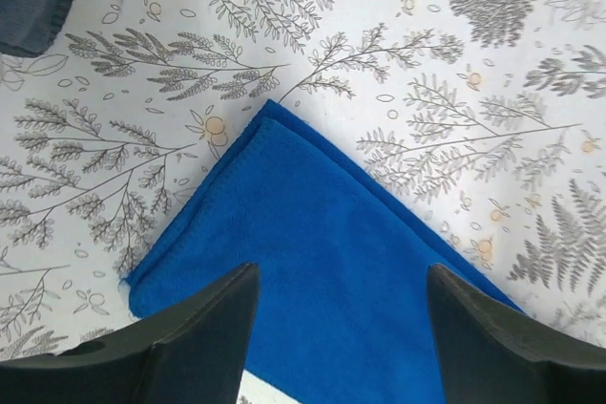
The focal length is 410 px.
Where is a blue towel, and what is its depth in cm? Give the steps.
Location: (286, 209)
Edges: (270, 383), (406, 209)
Size in the image = √((406 − 270)² + (383 − 209)²) = 221 px
Actual size ≈ 15.0 cm
Distance = focal length × actual size / size in the image = 410 × 15.0 / 221 = 27.8 cm
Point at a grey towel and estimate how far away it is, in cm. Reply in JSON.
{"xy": [9, 17], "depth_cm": 17.8}
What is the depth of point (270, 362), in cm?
27.5
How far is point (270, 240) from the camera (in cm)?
25.8
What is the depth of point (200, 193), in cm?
24.3
